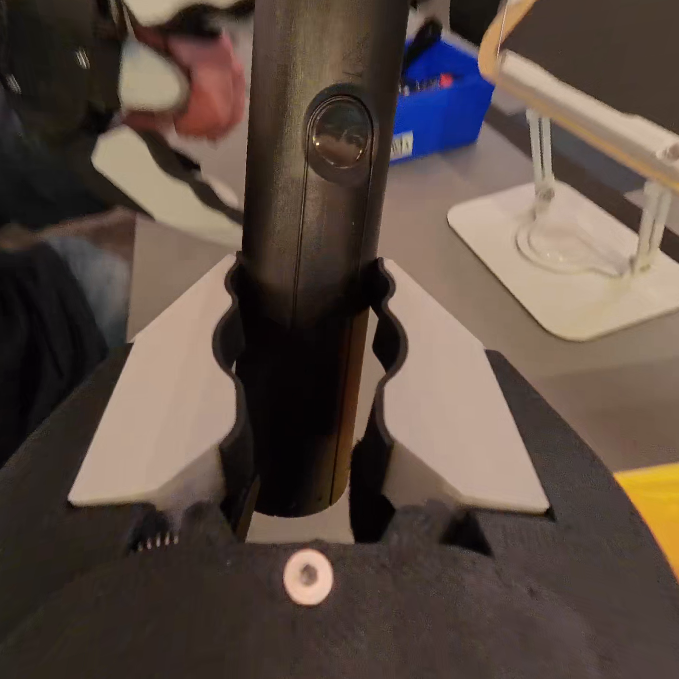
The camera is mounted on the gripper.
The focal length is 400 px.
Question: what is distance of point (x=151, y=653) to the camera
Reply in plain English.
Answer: Depth: 45 mm.

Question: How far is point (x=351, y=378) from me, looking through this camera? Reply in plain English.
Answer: Estimated at 133 mm.

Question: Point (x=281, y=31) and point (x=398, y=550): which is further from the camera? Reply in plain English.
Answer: Point (x=281, y=31) is the farther one.

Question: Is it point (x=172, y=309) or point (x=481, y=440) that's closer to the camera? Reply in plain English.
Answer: The closer one is point (x=481, y=440).

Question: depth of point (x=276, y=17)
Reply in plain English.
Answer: Somewhere near 92 mm.

